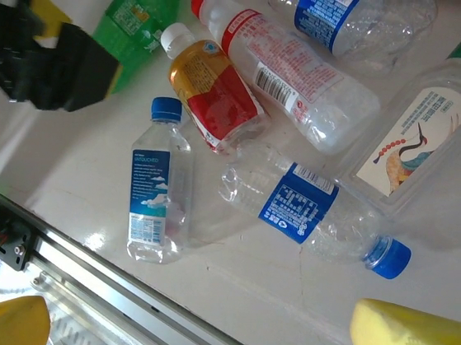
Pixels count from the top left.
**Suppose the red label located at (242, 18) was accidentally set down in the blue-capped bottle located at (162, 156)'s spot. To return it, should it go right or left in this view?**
right

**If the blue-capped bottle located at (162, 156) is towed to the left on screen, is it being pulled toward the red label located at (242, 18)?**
no

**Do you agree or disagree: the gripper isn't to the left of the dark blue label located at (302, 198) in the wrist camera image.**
disagree

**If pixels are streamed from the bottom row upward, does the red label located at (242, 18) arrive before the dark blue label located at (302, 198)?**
no

